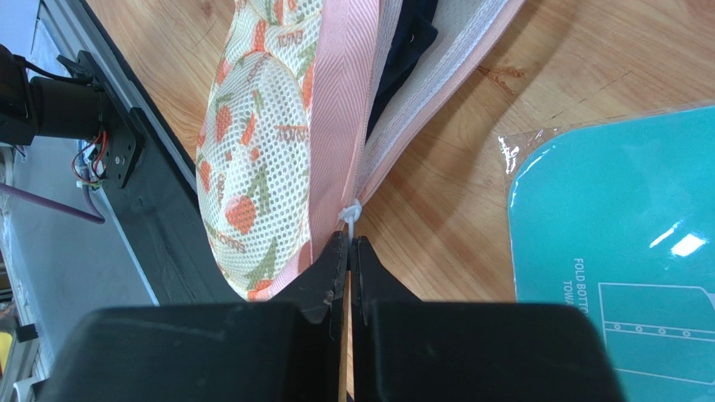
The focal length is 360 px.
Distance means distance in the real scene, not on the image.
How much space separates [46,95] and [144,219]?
158 millimetres

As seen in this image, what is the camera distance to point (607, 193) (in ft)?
0.489

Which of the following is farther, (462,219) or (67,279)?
(67,279)

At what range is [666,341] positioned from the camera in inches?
5.49

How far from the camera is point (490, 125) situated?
0.577ft

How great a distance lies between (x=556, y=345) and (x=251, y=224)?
0.452 ft

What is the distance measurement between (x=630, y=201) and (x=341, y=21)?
13.3cm

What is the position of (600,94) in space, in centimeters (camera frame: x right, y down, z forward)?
(10.4, -4.4, 15.0)

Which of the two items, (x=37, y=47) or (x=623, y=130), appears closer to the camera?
(x=623, y=130)

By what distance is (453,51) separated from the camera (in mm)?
149

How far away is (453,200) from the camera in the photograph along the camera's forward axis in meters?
0.189

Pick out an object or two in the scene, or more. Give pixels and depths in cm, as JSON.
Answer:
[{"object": "bag", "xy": [261, 125], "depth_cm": 14.7}, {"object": "dark navy bra", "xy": [406, 49], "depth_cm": 16.2}]

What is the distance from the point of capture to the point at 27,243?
2.154ft

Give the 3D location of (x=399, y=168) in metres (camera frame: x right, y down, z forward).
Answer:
(0.027, -0.018, 0.207)

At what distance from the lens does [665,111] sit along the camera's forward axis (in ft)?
0.452

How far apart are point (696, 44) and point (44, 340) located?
86.4cm

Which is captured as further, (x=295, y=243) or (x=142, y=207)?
(x=142, y=207)

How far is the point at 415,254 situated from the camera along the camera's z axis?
0.666 feet
